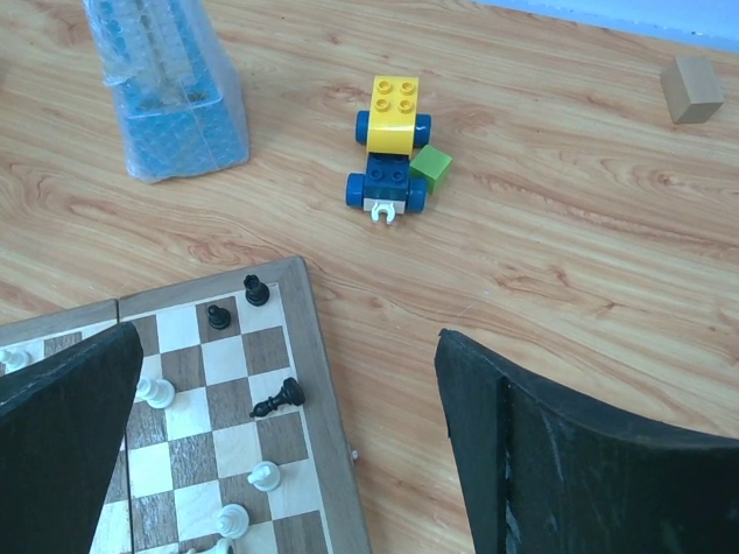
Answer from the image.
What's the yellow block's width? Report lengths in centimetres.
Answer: 3.1
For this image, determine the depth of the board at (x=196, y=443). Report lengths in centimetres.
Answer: 32.9
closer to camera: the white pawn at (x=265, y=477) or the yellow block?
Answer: white pawn
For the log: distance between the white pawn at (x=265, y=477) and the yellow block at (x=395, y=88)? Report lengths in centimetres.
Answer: 27.3
